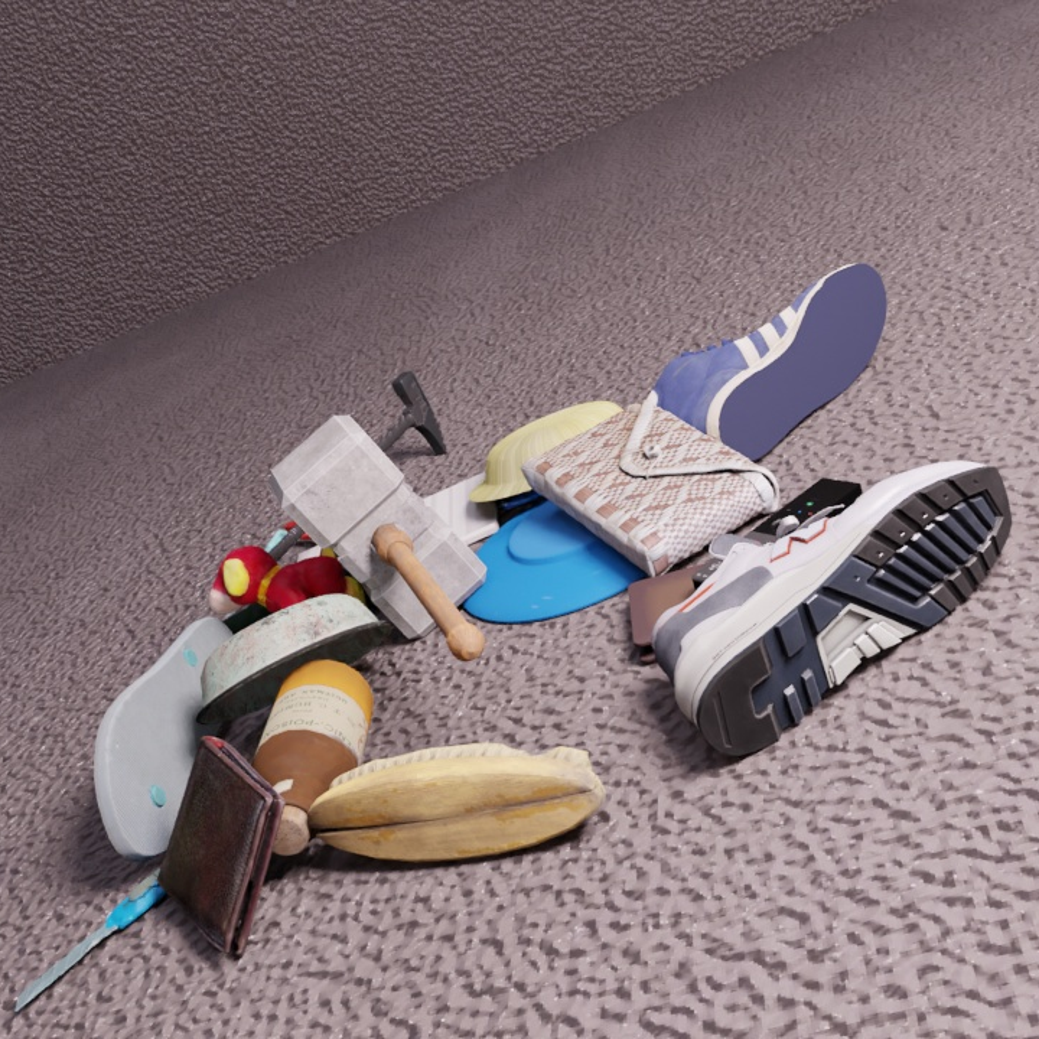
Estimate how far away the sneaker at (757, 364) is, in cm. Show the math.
Opposite edges: (661, 407), (884, 285)
Real size parallel to the image plane ≈ 21.8 cm
Apparent size = √((884 − 661)² + (407 − 285)²) = 254 px
Focal length ≈ 1320 px
Depth = focal length × real size ÷ apparent size = 1320 × 21.8 ÷ 254 = 113.3 cm
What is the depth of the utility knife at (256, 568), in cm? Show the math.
Opposite edges: (279, 529), (244, 607)
Real size parallel to the image plane ≈ 8.5 cm
Apparent size = √((279 − 244)² + (607 − 529)²) = 85 px
Depth = focal length × real size ÷ apparent size = 1320 × 8.5 ÷ 85 = 132.0 cm
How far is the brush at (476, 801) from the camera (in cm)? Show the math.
Opposite edges: (309, 820), (604, 786)
Real size parallel to the image plane ≈ 17.4 cm
Apparent size = √((604 − 309)² + (820 − 786)²) = 297 px
Depth = focal length × real size ÷ apparent size = 1320 × 17.4 ÷ 297 = 77.3 cm
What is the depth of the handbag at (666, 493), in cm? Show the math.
Opposite edges: (524, 464), (778, 503)
Real size parallel to the image plane ≈ 19.7 cm
Apparent size = √((778 − 524)² + (503 − 464)²) = 257 px
Depth = focal length × real size ÷ apparent size = 1320 × 19.7 ÷ 257 = 101.2 cm
